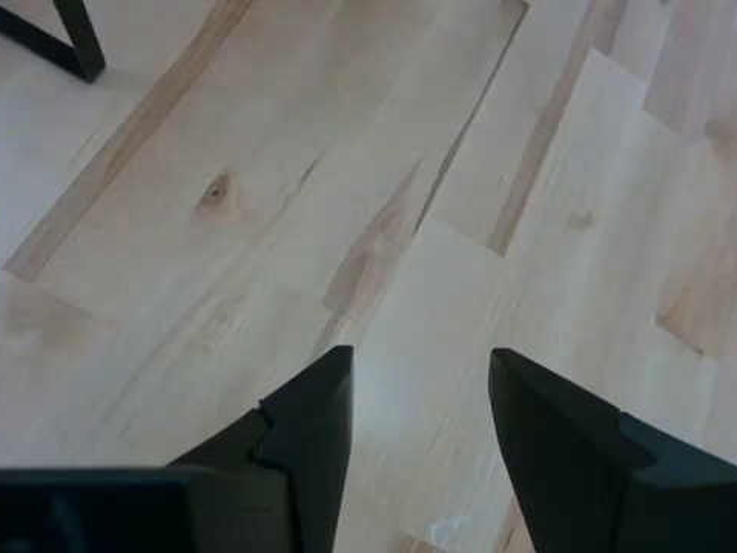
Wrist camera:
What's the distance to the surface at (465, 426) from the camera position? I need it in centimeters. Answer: 21.7 cm
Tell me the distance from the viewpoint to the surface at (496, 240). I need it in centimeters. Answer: 24.6 cm
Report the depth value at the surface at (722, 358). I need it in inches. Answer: 10.4 in
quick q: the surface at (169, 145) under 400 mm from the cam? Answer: yes
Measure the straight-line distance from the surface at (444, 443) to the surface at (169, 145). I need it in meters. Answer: 0.175 m
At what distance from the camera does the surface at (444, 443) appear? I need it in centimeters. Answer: 21.3 cm
